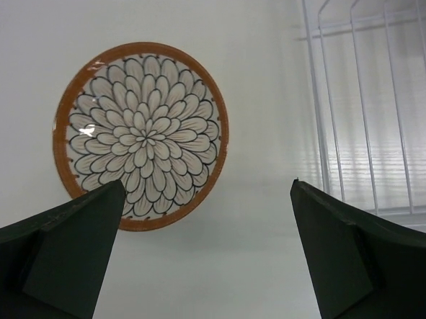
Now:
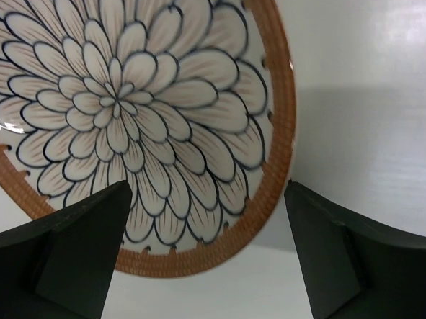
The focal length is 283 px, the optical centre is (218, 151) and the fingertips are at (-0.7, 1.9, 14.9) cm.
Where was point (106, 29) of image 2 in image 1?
[149, 107]
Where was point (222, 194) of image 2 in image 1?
[195, 181]
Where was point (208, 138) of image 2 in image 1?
[190, 156]
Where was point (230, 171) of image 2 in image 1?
[200, 169]
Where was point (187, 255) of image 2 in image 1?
[173, 213]
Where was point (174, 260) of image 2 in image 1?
[165, 218]
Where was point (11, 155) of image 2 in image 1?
[71, 165]
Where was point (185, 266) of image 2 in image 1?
[173, 218]
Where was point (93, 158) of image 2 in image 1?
[120, 171]
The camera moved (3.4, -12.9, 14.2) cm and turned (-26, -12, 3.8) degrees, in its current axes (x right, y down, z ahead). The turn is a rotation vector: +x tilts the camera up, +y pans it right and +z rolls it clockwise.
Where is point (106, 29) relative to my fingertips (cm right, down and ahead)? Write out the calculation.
Same point in image 1: (149, 107)
Lens distortion: small
Without the rotation = (149, 107) rotated by (26, 12, -3.8) degrees = (195, -38)
Disparity in x = 195 - 106 = 89 px
Pixels from centre = 195 - 218 = -23 px
Depth = (focal length × move right - pixels from centre × move ahead) / disparity = (283 × 3.4 - (-23) × 14.2) / 89 = (962.2 - (-326.6)) / 89 = 1288.8 / 89 = 14.5 cm
Right of the camera = (x - centre x) × depth / focal length = (106 - 218) × 14.5 / 283 = -5.7 cm
Down from the camera = (y - centre y) × depth / focal length = (29 - 151) × 14.5 / 283 = -6.3 cm
Offset = (right, down, depth) - fingertips = (-5.7, -6.3, 14.5) - (-0.7, 1.9, 14.9) = (-5.0, -8.2, -0.4) cm
Between the fingers? no
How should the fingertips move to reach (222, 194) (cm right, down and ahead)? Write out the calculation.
Same point in image 1: (195, 181)
Lens distortion: small
Without the rotation = (195, 181) rotated by (26, 12, -3.8) degrees = (254, 47)
Disparity in y = 47 - 194 = -147 px
Pixels from centre = 47 - 151 = -104 px
Depth = (focal length × move down - pixels from centre × move ahead) / disparity = (283 × (-12.9) - (-104) × 14.2) / (-147) = (-3650.7 - (-1476.8)) / (-147) = -2173.9 / (-147) = 14.8 cm
Right of the camera = (x - centre x) × depth / focal length = (222 - 218) × 14.8 / 283 = 0.2 cm
Down from the camera = (y - centre y) × depth / focal length = (194 - 151) × 14.8 / 283 = 2.2 cm
Offset = (right, down, depth) - fingertips = (0.2, 2.2, 14.8) - (-0.7, 1.9, 14.9) = (0.9, 0.3, -0.1) cm
Between the fingers? yes
